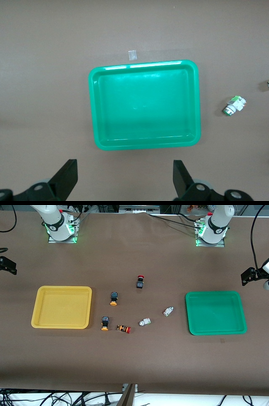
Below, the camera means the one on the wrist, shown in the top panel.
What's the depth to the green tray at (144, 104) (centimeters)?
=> 52.3 cm.
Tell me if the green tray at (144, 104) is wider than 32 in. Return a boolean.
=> False
